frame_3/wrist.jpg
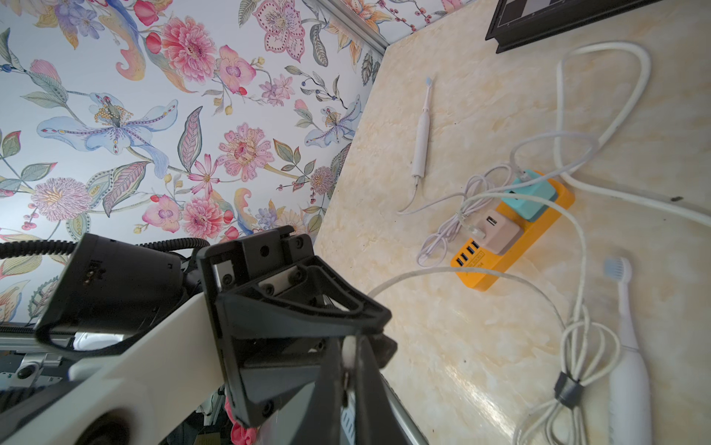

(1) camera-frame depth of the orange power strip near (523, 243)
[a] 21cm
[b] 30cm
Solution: b
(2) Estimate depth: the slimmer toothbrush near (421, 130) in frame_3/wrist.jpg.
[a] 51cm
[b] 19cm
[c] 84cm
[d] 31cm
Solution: a
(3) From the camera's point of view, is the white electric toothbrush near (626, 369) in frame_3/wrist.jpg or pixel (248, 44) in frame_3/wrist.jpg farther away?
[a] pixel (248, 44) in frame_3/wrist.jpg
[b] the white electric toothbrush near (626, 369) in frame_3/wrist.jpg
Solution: a
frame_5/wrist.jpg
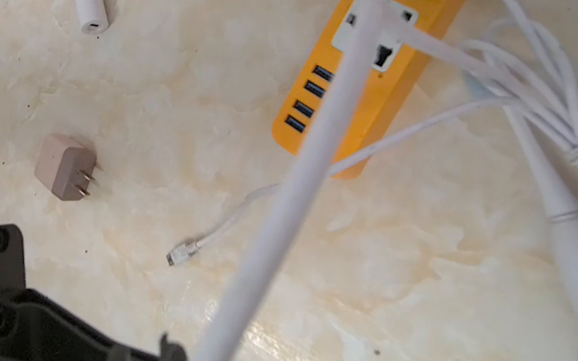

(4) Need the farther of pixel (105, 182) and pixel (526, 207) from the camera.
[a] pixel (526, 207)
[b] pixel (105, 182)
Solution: b
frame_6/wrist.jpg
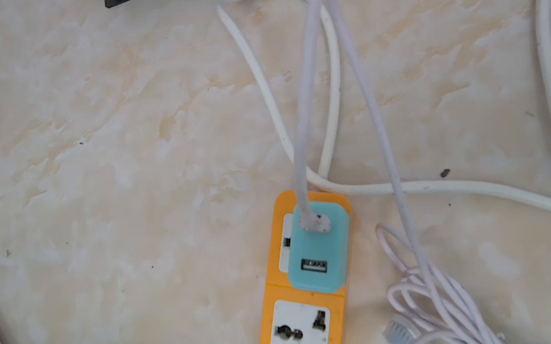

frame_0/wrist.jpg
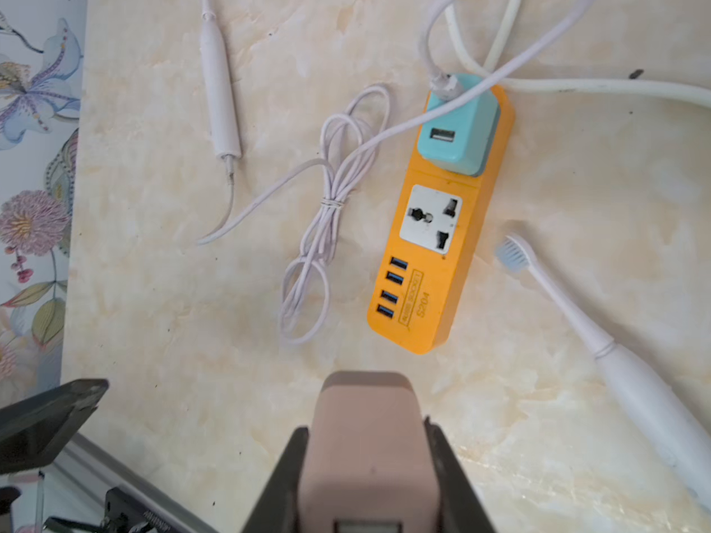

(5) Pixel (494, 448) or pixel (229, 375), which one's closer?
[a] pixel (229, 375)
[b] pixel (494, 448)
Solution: b
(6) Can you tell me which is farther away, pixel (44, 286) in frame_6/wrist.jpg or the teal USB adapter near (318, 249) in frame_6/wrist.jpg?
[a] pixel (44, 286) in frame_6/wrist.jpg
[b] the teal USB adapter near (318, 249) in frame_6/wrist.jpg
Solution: a
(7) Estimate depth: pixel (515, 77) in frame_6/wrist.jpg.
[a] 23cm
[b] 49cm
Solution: a
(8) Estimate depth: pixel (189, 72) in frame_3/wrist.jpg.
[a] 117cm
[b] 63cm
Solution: b
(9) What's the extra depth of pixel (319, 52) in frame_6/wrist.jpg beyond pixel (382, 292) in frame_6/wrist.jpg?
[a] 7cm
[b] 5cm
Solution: b
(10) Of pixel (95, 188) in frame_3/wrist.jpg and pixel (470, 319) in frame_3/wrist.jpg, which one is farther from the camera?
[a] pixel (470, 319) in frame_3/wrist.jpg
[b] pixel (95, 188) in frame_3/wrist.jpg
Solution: b
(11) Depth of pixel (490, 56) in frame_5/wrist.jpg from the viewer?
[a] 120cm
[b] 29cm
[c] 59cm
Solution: b
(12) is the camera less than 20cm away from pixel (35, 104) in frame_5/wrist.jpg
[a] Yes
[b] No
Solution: b
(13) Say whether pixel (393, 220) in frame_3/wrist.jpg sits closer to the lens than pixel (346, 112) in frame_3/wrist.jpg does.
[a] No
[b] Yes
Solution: b
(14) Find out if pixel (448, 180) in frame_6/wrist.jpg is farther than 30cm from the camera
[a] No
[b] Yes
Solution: a
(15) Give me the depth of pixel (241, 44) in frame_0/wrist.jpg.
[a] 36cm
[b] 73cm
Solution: a
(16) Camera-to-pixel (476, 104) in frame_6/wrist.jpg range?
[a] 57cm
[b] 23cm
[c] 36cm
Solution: b
